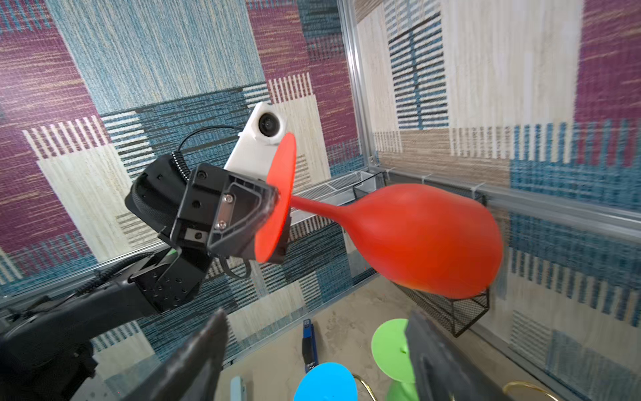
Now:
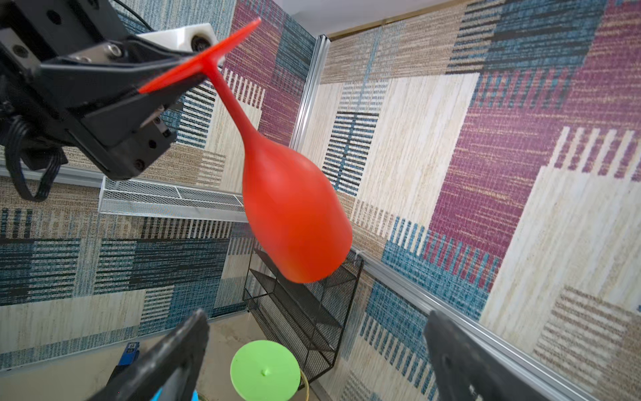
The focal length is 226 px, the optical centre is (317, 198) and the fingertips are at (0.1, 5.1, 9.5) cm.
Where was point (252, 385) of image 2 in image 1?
[395, 364]
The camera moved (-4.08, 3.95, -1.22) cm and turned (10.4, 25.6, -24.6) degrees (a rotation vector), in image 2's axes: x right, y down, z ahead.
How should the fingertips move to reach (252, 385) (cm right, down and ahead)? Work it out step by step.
Same point in image 1: (395, 364)
Lens distortion: small, but non-square pixels can throw off triangulation
Estimated depth ≈ 22.2 cm
Right of the camera ≈ -6.3 cm
Down from the camera ≈ 17.2 cm
Offset = (right, down, depth) − fingertips = (-6.3, 17.2, 22.2) − (0.1, 5.1, 9.5) = (-6.4, 12.1, 12.7) cm
Between the fingers? no
